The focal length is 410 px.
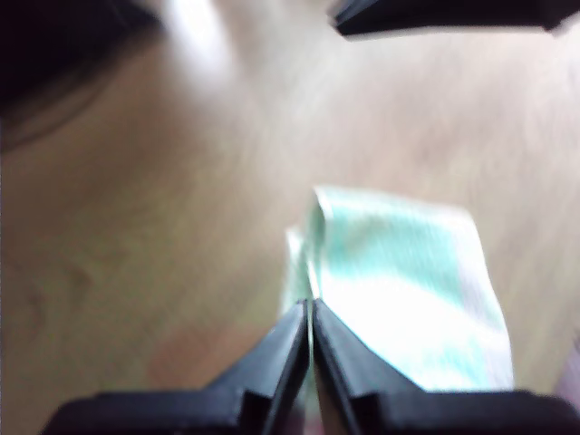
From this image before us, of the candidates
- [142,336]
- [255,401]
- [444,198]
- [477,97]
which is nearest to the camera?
[255,401]

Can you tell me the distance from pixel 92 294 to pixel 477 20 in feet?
0.88

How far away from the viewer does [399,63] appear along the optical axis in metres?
0.40

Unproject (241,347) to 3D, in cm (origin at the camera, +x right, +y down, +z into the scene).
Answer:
(-3.4, 7.7, 25.4)

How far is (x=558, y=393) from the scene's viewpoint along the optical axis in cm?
24.0

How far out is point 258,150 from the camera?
1.119ft

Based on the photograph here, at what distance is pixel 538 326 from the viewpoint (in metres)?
0.26

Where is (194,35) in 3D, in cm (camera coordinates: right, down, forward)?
(-10.5, -19.2, 42.5)

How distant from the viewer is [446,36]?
0.42 m

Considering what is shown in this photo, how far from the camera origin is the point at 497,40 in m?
0.42

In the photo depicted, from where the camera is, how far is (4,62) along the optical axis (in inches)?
15.27

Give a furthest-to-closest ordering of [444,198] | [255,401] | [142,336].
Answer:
[444,198], [142,336], [255,401]

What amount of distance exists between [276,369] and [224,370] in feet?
0.57

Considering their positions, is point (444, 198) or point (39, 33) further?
point (39, 33)

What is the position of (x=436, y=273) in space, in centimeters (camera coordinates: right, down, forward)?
(9.5, 3.4, 27.8)

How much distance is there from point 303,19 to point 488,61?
19.4 cm

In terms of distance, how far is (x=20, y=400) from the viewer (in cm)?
23.7

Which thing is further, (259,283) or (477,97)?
(477,97)

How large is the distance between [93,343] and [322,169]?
20.2 centimetres

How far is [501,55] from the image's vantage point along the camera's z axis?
40.7 centimetres

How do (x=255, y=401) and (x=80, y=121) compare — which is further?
(x=80, y=121)

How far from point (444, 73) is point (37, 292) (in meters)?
0.38

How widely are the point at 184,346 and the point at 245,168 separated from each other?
14.6 centimetres
